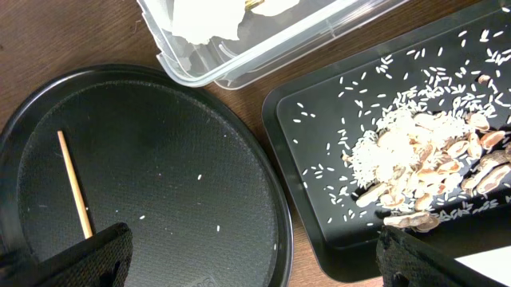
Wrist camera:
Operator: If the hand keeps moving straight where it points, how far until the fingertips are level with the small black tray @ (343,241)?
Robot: Around 12.7 centimetres to go.
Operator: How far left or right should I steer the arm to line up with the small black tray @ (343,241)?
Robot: For the small black tray @ (343,241): 9.2 centimetres right.
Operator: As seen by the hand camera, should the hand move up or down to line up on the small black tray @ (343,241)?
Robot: Camera frame says down.
